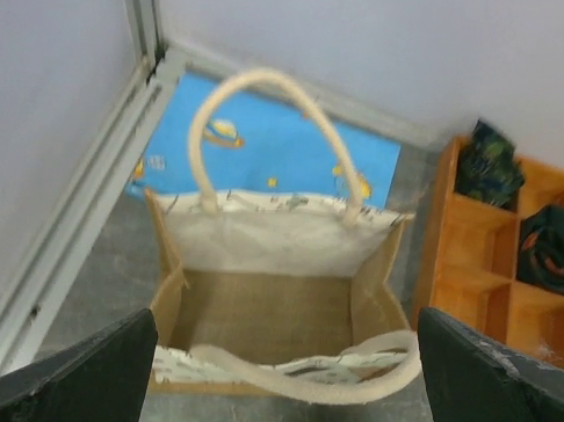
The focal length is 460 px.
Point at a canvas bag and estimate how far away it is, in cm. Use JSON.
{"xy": [275, 302], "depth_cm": 48.4}
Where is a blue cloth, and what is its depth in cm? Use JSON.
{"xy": [262, 147], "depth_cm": 54.4}
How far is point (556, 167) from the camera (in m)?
0.563
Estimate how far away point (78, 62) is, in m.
0.446
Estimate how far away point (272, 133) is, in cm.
55.3
